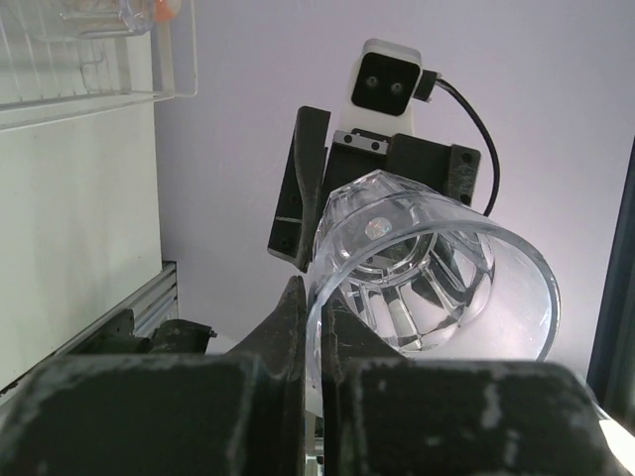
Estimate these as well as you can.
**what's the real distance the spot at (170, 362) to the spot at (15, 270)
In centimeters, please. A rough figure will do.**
44 centimeters.

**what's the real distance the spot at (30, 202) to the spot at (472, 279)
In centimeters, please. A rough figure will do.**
43 centimeters.

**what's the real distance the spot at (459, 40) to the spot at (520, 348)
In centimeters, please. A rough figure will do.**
74 centimeters.

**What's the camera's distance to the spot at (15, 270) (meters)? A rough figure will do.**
0.37 meters.

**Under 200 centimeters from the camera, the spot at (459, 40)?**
Yes.

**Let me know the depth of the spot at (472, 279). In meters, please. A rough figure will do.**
0.16 meters.

